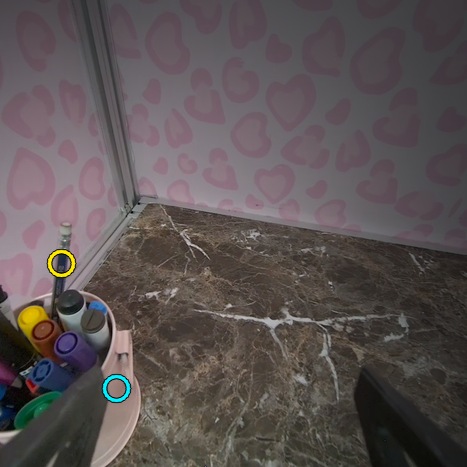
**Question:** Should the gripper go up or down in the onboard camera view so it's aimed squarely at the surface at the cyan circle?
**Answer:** down

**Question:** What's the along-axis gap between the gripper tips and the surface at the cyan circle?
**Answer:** roughly 2.6 inches

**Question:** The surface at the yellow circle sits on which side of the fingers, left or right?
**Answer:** left

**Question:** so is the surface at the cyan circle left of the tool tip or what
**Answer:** yes

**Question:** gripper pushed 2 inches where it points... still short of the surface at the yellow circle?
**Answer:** yes

